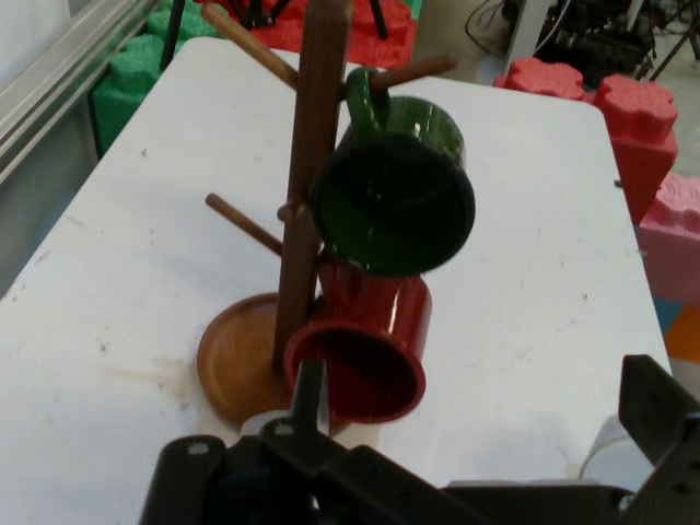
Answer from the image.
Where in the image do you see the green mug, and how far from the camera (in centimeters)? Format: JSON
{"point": [396, 197], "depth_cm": 43.8}
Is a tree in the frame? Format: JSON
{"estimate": true}
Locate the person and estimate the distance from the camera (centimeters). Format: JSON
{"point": null, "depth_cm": null}
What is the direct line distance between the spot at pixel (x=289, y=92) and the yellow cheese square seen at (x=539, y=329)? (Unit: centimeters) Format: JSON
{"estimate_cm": null}
